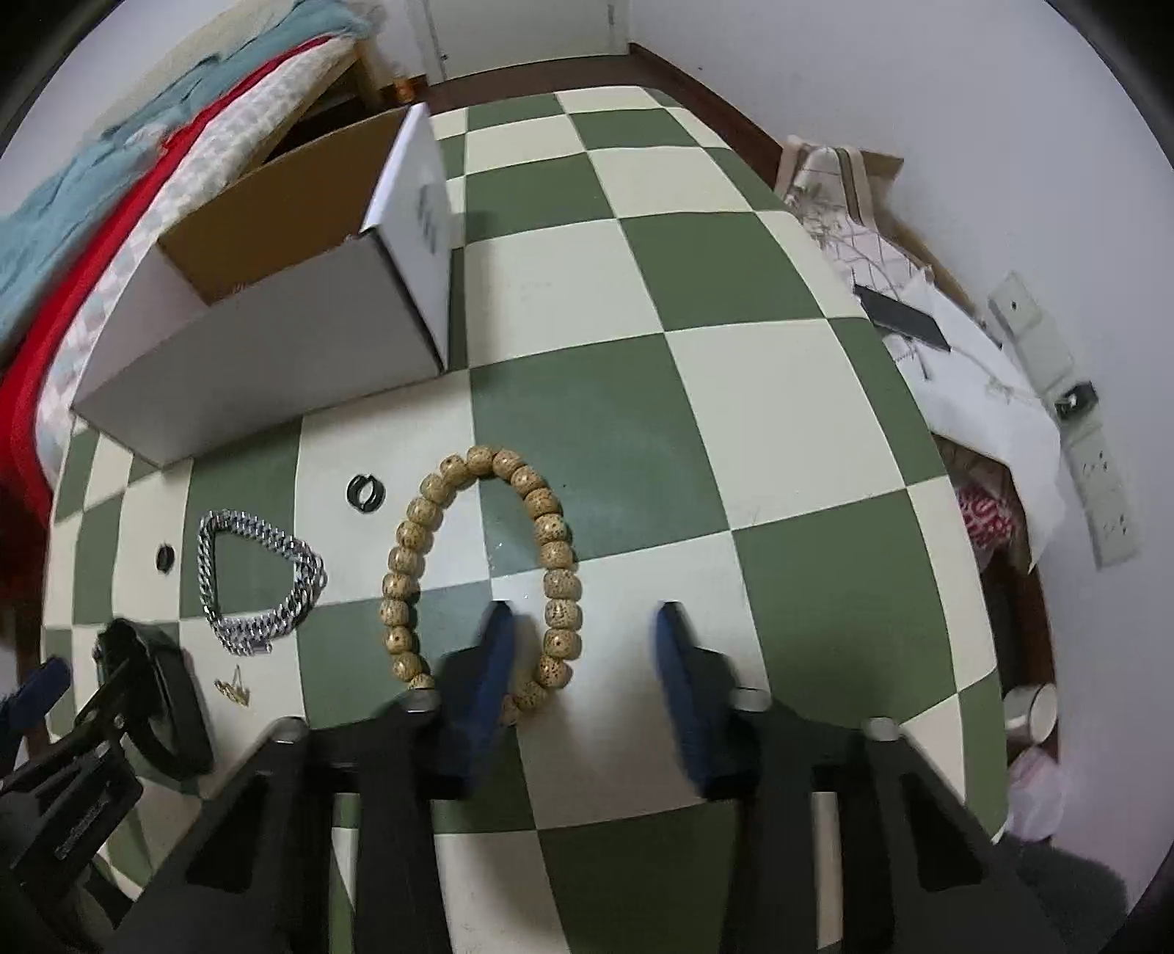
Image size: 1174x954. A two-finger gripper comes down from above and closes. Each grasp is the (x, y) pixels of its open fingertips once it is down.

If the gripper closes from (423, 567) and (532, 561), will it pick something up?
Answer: No

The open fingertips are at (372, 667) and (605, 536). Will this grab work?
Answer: Yes

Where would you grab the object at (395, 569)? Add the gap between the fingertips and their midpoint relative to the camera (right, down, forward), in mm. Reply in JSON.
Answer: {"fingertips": [[353, 565], [624, 555]], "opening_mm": 88, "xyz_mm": [-32, 19, 134]}

